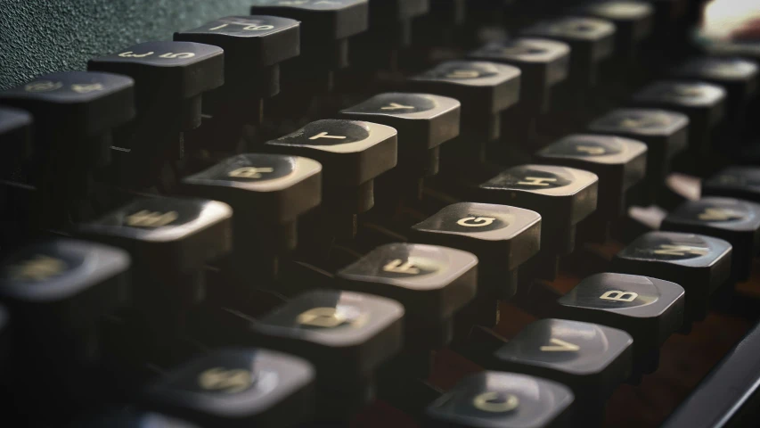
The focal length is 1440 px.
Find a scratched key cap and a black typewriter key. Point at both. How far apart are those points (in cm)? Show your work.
Scratched key cap: pixel (336, 341), depth: about 14.2 cm
Black typewriter key: pixel (167, 251), depth: about 14.3 cm
Difference across the image: about 1.9 cm
Depth difference = 14.3 - 14.2 = 0.1 cm
Distance = sqrt(difference across the image^2 + depth difference^2) = sqrt(1.9^2 + 0.1^2) = 1.9 cm
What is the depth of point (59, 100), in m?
0.151
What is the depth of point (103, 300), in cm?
13.6
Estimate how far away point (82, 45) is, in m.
0.187
